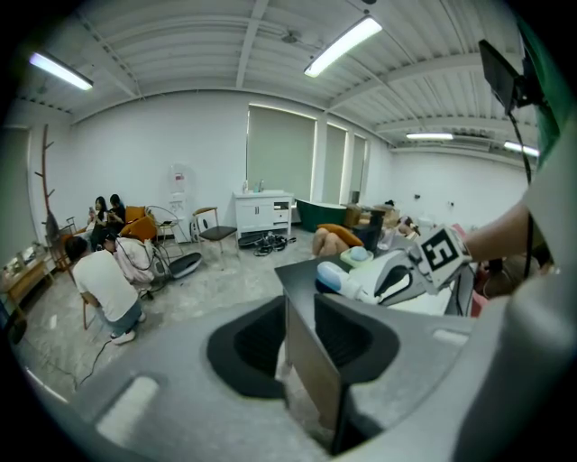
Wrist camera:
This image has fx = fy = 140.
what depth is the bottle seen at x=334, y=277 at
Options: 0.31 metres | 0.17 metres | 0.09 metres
0.31 metres
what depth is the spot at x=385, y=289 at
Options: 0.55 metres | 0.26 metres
0.26 metres
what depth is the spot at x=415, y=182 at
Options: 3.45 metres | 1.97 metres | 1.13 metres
3.45 metres
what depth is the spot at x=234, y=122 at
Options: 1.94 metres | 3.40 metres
1.94 metres
